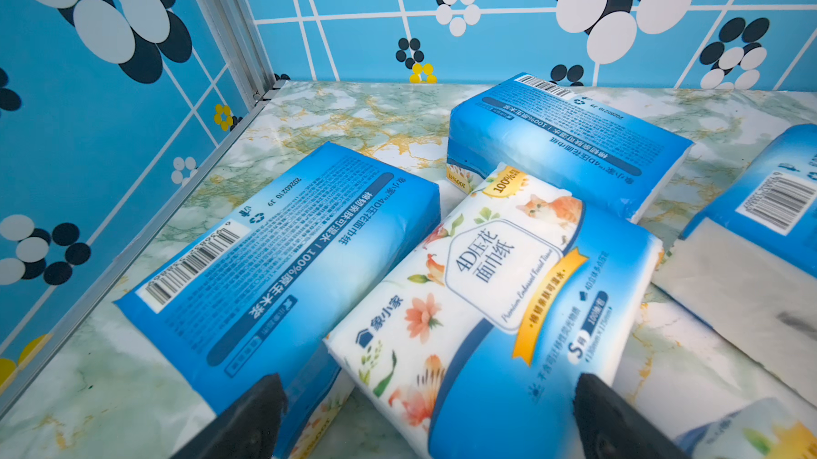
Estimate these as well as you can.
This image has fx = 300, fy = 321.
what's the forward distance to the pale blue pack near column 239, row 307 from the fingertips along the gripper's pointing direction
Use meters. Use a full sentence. Measured along the approach axis, the fingertips are short of the pale blue pack near column 239, row 307 by 0.032 m.
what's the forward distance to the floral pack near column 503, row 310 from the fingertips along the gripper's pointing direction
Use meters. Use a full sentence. Measured along the approach axis, the fingertips are short of the floral pack near column 503, row 310 by 0.027 m.
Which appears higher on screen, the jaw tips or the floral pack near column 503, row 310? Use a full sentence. The floral pack near column 503, row 310 is higher in the picture.
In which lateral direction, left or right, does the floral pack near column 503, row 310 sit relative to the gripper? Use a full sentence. To grasp the floral pack near column 503, row 310, the jaws have to slide right.
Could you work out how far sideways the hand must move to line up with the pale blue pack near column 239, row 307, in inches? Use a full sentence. The arm's lateral step to align the jaws with the pale blue pack near column 239, row 307 is 2.9 in to the left.
